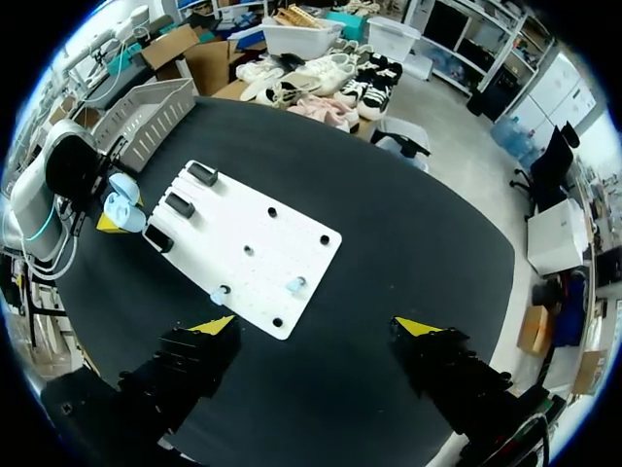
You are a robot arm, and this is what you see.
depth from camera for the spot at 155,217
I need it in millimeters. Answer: 269 mm
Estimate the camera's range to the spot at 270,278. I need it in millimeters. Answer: 256 mm
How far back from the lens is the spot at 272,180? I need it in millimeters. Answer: 301 mm
